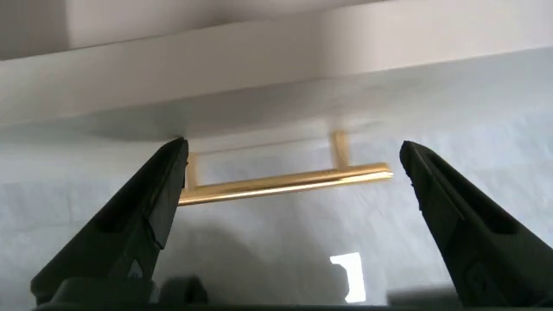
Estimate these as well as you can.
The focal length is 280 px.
Input: Q: distance between the spot at column 104, row 23 and the spot at column 73, row 18 (mm)?
Output: 28 millimeters.
Input: What's the depth of the spot at column 102, row 15 in this frame (mm)?
Output: 268 millimeters.
Input: Find the distance between the spot at column 73, row 18 and the camera. [mm]
Output: 264 millimeters.
Input: How far into the scene is the spot at column 104, row 23, counting from the camera (mm)?
Output: 266 millimeters.
